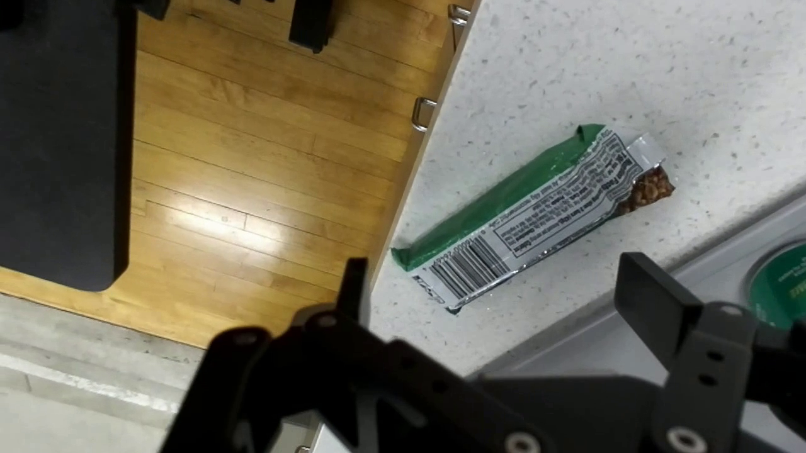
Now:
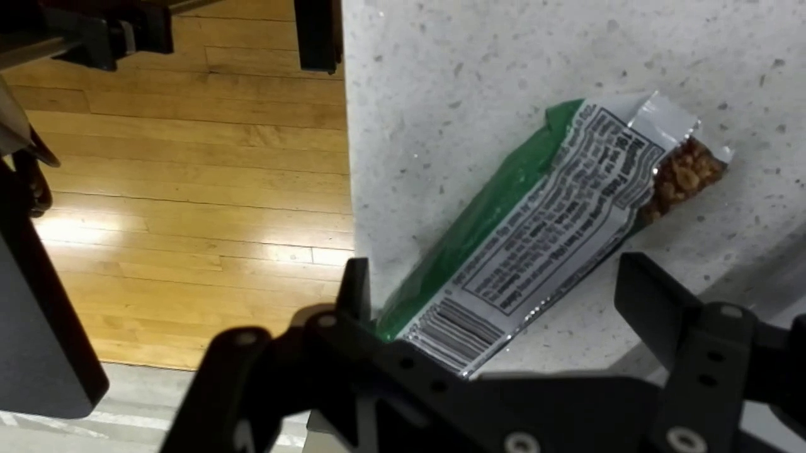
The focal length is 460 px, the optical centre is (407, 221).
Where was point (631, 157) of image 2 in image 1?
[623, 169]
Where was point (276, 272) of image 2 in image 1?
[202, 230]
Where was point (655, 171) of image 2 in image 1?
[634, 182]
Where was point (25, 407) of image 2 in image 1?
[43, 271]
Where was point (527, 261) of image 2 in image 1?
[543, 221]
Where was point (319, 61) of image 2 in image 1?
[307, 38]
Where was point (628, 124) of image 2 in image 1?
[626, 148]
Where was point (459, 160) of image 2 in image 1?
[511, 145]
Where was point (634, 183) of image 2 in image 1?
[621, 185]
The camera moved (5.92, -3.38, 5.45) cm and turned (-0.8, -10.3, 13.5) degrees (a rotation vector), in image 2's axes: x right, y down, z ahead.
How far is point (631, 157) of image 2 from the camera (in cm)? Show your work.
Match in image 1: (623, 169)
Lens distortion: small
Without the rotation = (623, 169) rotated by (0.8, 10.3, -13.5) degrees = (713, 92)
Parallax in x = 713 - 631 = 82 px
Pixels from centre = 713 - 407 = 306 px
Depth = (focal length · move right - pixels from centre · move ahead) / parallax = (460 · 5.92 - 306 · 5.45) / 82 = (2723.2 - 1667.7) / 82 = 1055.5 / 82 = 12.9 cm
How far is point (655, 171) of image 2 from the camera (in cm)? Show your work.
Match in image 1: (634, 182)
Lens distortion: small
Without the rotation = (634, 182) rotated by (0.8, 10.3, -13.5) degrees = (729, 102)
Parallax in x = 729 - 655 = 74 px
Pixels from centre = 729 - 407 = 322 px
Depth = (focal length · move right - pixels from centre · move ahead) / parallax = (460 · 5.92 - 322 · 5.45) / 74 = (2723.2 - 1754.9) / 74 = 968.3 / 74 = 13.1 cm
